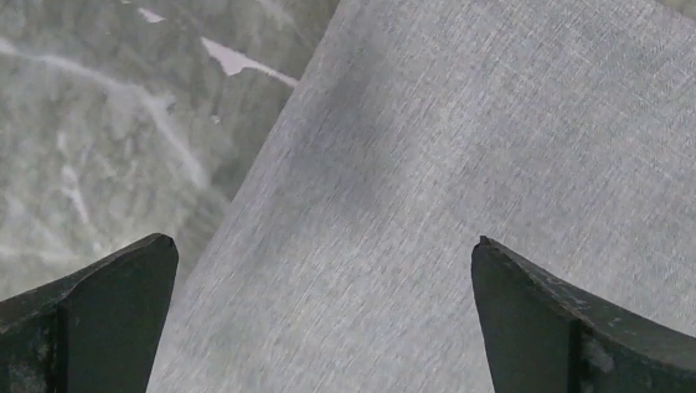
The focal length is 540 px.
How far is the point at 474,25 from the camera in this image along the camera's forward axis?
214 mm

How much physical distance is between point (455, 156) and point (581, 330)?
0.479ft

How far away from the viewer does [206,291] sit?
24.5 centimetres

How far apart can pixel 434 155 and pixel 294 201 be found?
0.206ft

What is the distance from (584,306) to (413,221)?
0.445ft

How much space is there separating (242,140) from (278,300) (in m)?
0.07

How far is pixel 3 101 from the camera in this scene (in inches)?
9.15

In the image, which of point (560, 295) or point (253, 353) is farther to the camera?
point (253, 353)

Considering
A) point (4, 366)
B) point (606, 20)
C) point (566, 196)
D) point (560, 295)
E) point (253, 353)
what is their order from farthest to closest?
point (253, 353) → point (566, 196) → point (606, 20) → point (560, 295) → point (4, 366)

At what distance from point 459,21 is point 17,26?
0.19m

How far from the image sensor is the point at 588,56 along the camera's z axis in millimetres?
214

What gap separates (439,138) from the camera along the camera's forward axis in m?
0.22

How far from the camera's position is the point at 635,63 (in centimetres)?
21.1

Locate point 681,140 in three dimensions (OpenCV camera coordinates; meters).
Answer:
(0.138, -0.023, 0.221)

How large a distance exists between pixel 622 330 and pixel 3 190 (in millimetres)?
255

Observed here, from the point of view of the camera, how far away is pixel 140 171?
237 millimetres

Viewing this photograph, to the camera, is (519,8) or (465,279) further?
(465,279)

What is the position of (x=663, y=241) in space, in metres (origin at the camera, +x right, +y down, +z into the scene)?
(0.136, 0.019, 0.231)

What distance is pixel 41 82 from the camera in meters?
0.23

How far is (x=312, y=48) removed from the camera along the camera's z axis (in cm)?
22.3

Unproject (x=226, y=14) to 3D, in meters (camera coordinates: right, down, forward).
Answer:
(-0.051, -0.077, 0.222)

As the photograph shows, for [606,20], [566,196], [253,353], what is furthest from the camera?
[253,353]
